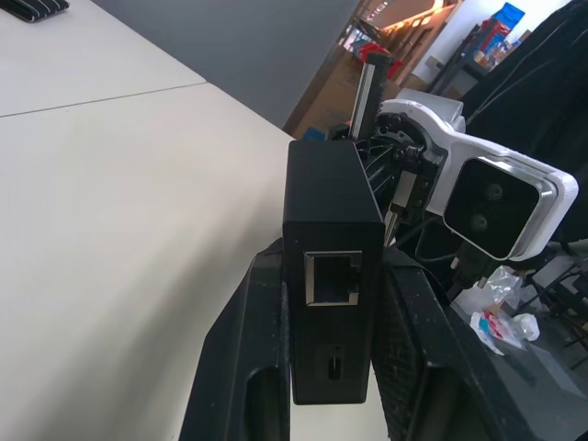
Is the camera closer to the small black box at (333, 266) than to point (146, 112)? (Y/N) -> Y
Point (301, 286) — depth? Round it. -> 8 centimeters
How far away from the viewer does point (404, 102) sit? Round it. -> 18 centimeters
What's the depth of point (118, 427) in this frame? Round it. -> 15 centimeters
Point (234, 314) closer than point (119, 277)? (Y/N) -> Y
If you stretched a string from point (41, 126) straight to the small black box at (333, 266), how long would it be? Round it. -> 31 centimeters
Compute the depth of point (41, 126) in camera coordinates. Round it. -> 28 centimeters
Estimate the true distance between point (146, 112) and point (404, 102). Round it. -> 32 centimeters
